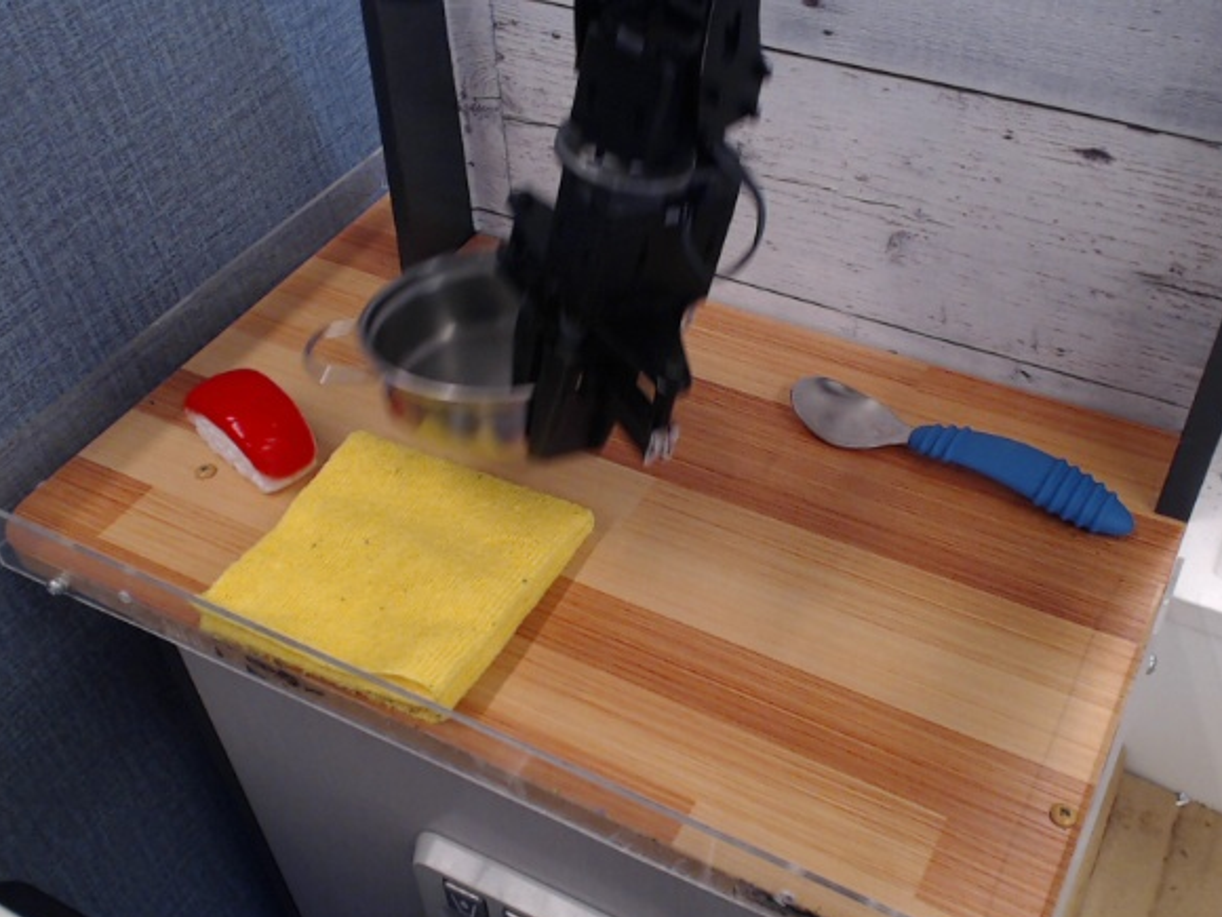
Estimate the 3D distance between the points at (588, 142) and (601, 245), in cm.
2.9
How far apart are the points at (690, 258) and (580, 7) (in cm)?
8.0
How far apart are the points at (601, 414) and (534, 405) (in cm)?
2.3
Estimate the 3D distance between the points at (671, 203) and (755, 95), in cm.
3.8
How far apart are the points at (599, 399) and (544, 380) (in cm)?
1.8
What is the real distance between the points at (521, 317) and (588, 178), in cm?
6.9
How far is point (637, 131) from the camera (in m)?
0.344
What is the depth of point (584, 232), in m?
0.369
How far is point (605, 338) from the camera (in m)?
0.376
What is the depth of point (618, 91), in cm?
34.1
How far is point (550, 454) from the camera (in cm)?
41.7
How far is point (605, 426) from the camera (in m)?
0.425
